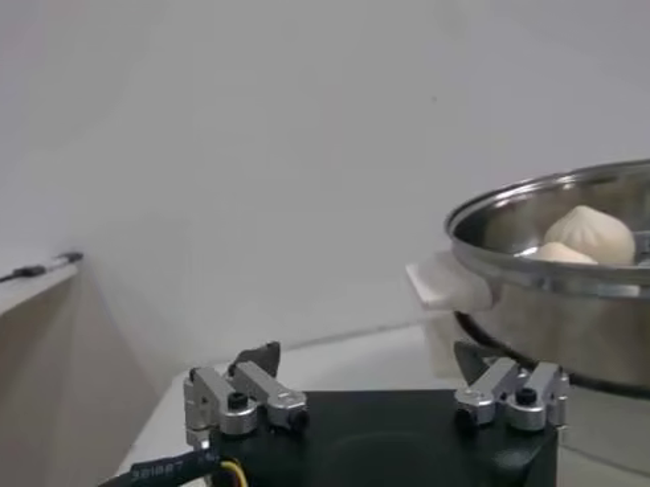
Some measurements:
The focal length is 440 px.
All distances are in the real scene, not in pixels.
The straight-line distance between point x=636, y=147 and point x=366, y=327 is 0.474 meters.
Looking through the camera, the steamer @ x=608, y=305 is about 0.211 meters away.
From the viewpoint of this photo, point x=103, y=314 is 0.676 meters away.
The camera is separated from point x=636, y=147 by 0.601 meters.
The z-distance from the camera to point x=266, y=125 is 0.600 meters.
